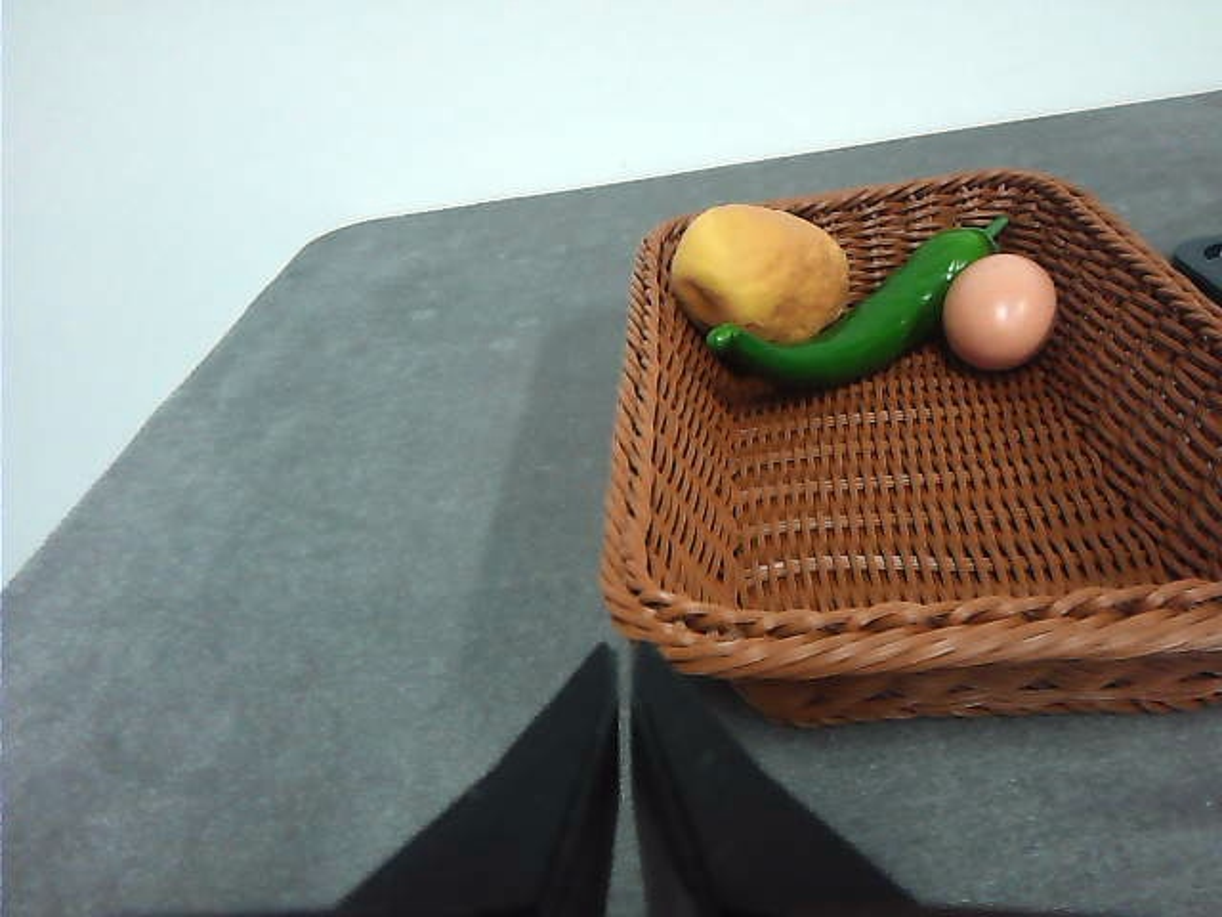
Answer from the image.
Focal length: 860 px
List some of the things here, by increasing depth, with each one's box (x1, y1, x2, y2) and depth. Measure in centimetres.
- brown wicker basket: [601, 170, 1222, 724], 29.3 cm
- brown egg: [943, 254, 1056, 371], 34.5 cm
- yellow potato: [672, 204, 848, 344], 34.7 cm
- green chili pepper: [706, 216, 1008, 386], 37.4 cm

